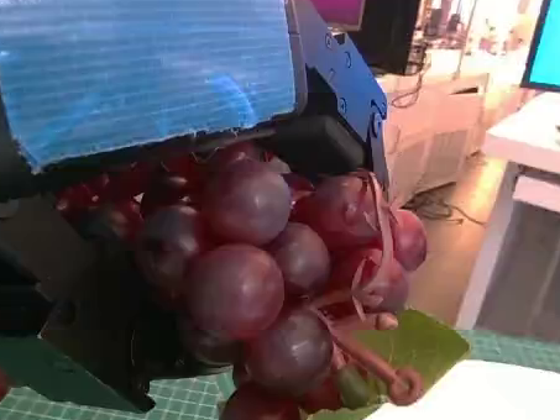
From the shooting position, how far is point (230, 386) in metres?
0.339

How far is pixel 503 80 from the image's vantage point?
285.2 cm

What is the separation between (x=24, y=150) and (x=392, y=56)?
7.522 ft

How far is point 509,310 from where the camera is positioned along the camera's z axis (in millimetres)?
1392

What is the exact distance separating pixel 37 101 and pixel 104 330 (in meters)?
0.045

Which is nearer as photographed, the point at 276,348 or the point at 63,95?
the point at 63,95

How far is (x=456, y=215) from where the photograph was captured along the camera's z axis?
265.0 centimetres

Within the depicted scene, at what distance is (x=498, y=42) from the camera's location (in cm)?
278.9

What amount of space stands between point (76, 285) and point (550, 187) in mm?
1212

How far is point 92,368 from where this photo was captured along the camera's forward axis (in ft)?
0.260

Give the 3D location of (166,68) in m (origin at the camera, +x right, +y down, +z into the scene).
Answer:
(-0.014, -0.018, 0.062)

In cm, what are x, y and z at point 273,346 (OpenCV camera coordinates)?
(-0.1, 2.5, 9.0)

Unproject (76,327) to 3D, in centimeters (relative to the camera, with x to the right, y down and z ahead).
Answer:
(-3.2, 1.9, 7.8)

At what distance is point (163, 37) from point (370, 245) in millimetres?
65

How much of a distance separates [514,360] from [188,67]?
428 millimetres

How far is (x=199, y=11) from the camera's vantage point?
6.5cm

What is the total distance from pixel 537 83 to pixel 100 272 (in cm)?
128.9

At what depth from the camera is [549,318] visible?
1.416 meters

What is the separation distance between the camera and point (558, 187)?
1084 millimetres

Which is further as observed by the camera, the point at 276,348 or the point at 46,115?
the point at 276,348
